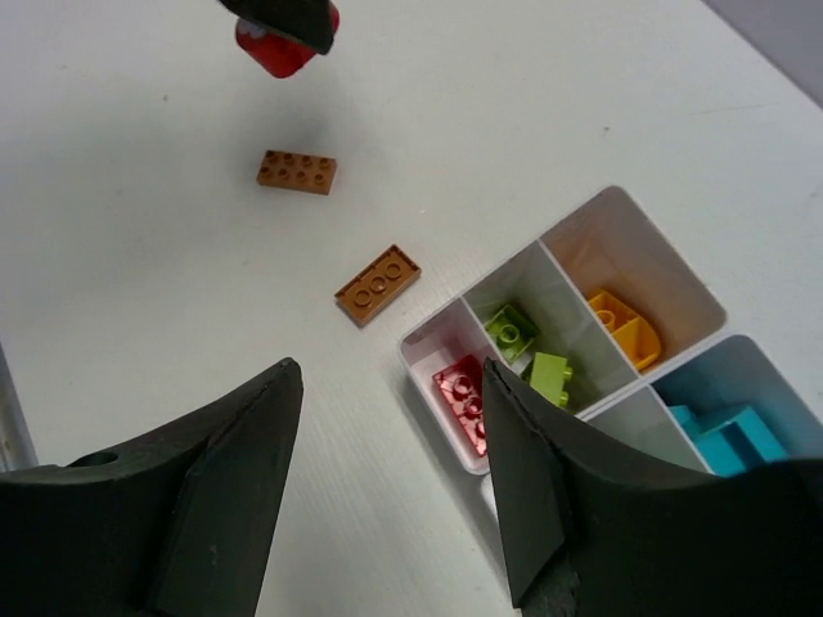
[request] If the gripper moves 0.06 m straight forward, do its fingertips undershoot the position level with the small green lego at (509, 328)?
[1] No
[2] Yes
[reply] 2
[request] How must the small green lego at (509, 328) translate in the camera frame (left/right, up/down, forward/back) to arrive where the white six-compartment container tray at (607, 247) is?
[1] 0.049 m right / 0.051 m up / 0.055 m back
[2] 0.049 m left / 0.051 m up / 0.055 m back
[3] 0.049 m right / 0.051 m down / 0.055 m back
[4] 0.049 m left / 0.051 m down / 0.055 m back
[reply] 1
